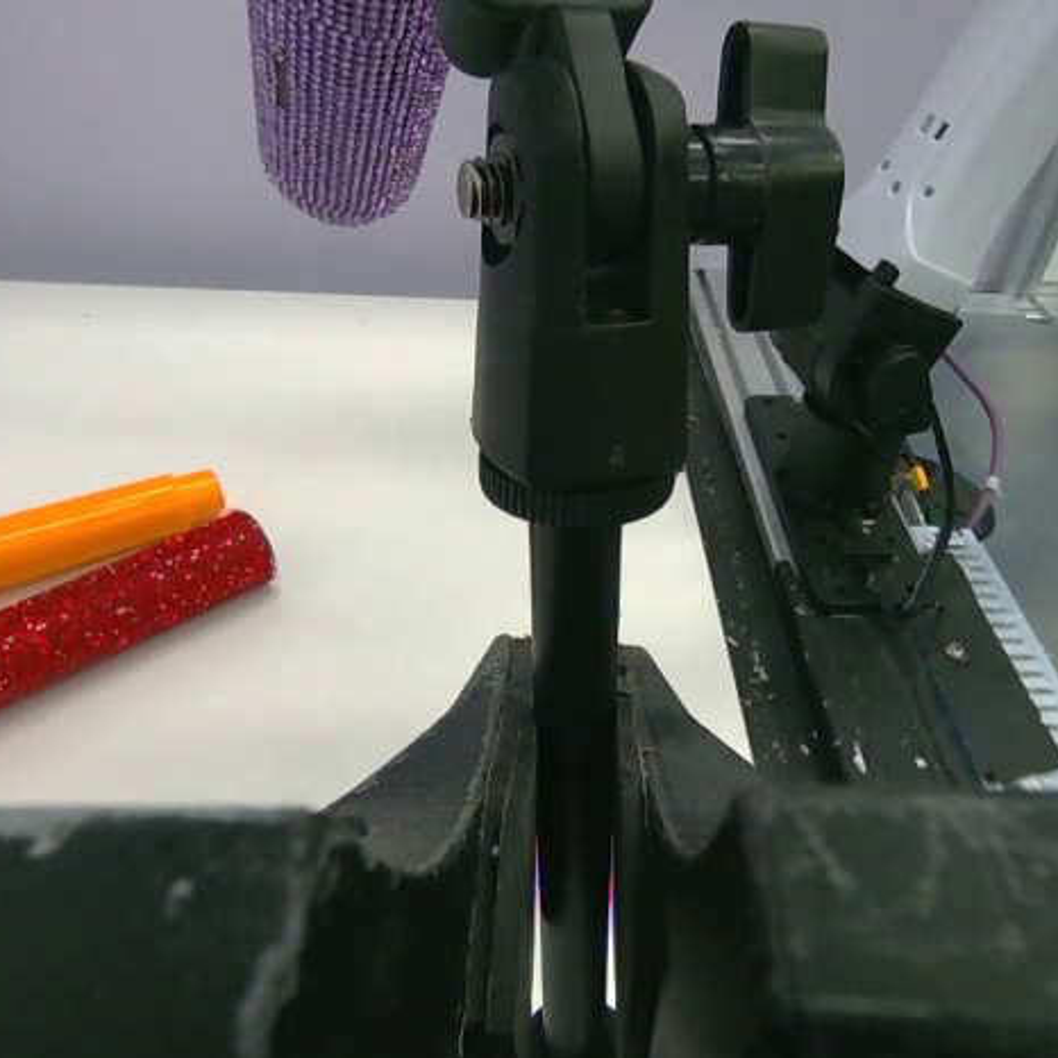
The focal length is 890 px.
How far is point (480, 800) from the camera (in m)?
0.081
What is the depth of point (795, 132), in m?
0.100
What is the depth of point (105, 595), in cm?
39.3
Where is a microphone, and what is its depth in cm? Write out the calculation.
Location: (350, 73)
Endpoints: (257, 113), (434, 113)
Span in the image = 434 - 257 = 177 px
Real span ≈ 3.3 cm
Depth = focal length * real span / span in the image = 890 * 3.3 / 177 = 16.6 cm
